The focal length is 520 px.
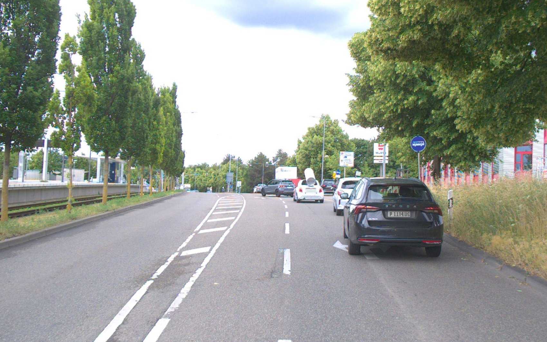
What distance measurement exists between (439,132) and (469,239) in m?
9.22

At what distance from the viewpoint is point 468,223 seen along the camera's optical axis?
12.3 meters

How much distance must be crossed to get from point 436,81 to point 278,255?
540 inches

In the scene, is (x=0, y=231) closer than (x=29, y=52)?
Yes

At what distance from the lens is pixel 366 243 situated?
9107 mm

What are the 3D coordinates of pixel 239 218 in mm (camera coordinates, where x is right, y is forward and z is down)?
(-1247, 18870, 1622)

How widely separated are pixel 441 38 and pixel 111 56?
1820 centimetres

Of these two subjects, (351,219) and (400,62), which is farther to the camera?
(400,62)

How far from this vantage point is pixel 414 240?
28.9ft

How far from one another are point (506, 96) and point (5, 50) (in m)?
11.9

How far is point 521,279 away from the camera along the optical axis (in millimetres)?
7736

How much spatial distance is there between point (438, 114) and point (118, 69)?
14230 mm

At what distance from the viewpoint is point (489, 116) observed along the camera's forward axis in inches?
451

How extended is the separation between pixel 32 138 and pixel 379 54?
384 inches

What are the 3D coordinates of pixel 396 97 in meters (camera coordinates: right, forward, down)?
(4.97, 21.00, -2.86)

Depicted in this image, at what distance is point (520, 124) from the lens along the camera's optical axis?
35.4ft

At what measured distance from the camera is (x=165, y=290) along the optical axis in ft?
22.7

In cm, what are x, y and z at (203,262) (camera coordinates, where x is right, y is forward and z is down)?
(-121, 913, 152)

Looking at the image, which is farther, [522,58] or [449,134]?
[449,134]

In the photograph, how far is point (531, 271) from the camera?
7517 mm

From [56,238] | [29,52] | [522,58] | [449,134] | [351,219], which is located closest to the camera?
[351,219]

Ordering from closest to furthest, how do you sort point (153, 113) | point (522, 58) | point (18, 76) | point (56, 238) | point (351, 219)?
point (351, 219)
point (522, 58)
point (56, 238)
point (18, 76)
point (153, 113)

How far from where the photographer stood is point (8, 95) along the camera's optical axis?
43.7 feet
